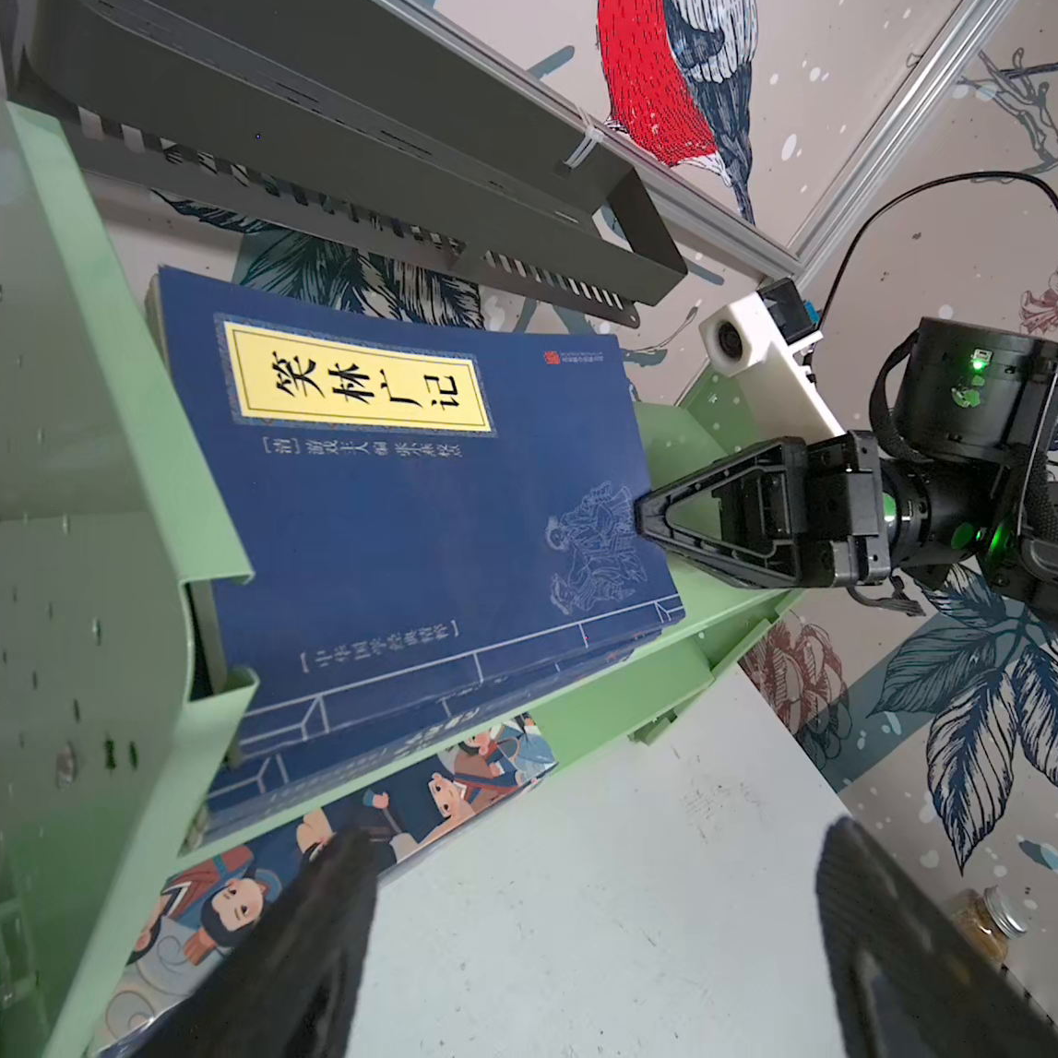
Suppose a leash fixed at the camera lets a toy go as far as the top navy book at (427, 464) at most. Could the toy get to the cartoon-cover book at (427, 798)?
no
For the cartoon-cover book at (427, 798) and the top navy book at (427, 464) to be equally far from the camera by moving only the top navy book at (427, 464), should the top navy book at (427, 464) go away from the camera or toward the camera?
away from the camera
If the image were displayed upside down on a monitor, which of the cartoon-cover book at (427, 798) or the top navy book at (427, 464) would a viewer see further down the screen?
the top navy book
